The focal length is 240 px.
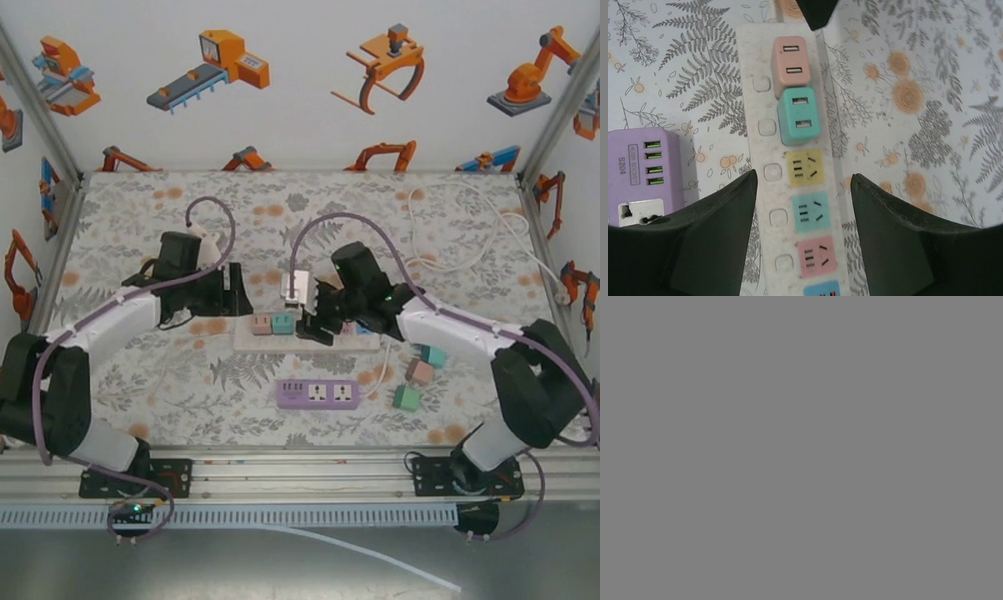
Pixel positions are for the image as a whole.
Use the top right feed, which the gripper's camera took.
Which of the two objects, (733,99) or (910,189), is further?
(910,189)

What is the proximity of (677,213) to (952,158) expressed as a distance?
0.31m

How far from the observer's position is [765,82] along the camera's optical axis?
0.746 ft

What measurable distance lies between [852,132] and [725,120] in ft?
0.45

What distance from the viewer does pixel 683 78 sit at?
242 mm

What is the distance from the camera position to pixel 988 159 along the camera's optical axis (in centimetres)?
31.0

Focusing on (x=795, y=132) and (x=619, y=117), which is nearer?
(x=795, y=132)

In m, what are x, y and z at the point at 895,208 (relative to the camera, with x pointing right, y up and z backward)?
(0.033, -0.023, -0.090)

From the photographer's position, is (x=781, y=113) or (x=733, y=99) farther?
(x=733, y=99)

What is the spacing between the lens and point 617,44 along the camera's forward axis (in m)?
0.23

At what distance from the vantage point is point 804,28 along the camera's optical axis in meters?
0.24

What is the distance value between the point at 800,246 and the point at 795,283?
33 mm

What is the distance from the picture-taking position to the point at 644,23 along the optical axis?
23.9 centimetres

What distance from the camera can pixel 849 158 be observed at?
27.1 cm

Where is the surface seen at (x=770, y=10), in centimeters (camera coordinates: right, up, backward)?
(-4.0, 15.1, -26.6)

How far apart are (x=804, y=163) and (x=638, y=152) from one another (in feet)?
0.47

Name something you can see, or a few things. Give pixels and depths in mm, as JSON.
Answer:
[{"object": "pink plug", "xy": [790, 65], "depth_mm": 187}, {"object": "teal plug", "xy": [799, 123], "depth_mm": 187}]

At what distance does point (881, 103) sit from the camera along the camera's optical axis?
0.28 meters
